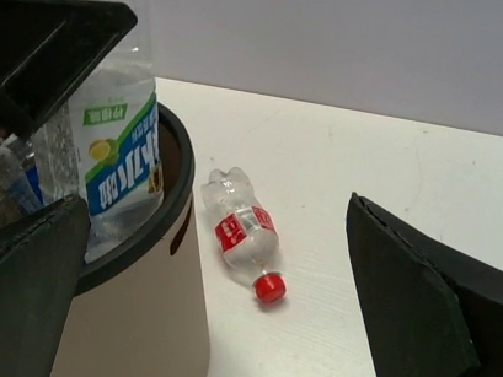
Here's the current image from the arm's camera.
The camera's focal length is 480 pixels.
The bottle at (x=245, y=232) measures 61 millimeters across.
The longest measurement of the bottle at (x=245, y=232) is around 153 millimeters.
